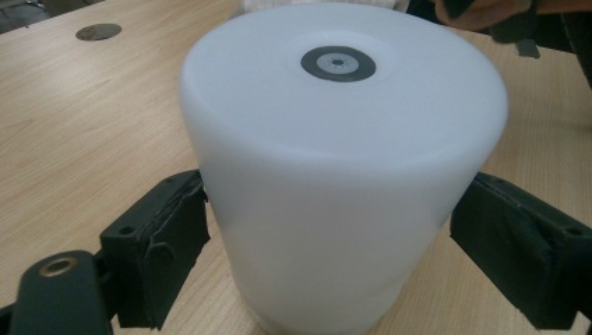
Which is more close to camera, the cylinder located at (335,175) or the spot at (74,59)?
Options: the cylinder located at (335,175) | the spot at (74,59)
the cylinder located at (335,175)

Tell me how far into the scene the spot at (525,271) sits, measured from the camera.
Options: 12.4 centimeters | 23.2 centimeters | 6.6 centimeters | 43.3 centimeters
6.6 centimeters

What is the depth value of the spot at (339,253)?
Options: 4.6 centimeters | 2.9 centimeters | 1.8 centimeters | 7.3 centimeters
7.3 centimeters

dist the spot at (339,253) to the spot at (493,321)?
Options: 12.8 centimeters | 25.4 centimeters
12.8 centimeters

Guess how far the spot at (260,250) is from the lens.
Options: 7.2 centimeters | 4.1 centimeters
7.2 centimeters

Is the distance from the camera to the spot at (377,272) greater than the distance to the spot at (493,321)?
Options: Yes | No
No

